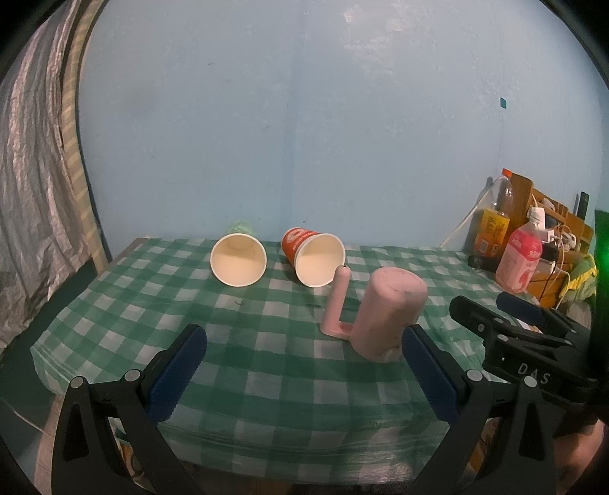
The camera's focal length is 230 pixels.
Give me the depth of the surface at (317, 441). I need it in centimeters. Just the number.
16.4

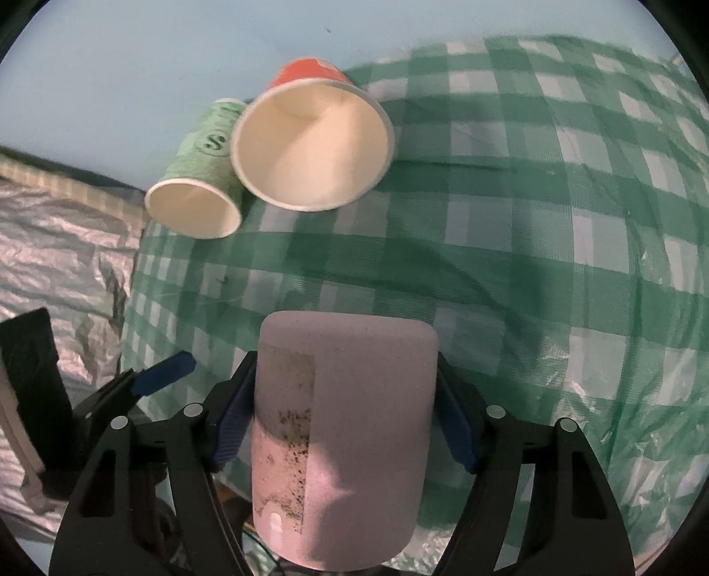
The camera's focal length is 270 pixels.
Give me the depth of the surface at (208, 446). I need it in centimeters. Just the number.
6.2

